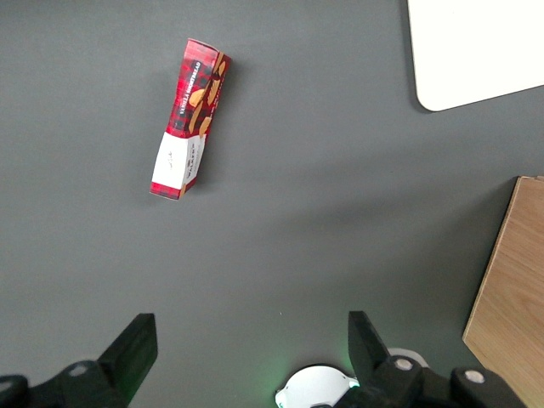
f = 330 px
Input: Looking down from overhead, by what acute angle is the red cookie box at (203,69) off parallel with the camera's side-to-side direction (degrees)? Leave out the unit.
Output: 70
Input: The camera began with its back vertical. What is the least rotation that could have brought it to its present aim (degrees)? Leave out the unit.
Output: 71
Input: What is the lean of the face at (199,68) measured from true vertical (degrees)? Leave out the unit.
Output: 71
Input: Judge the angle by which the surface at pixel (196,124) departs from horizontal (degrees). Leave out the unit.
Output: 77
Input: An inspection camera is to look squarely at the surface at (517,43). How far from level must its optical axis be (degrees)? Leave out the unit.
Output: 89
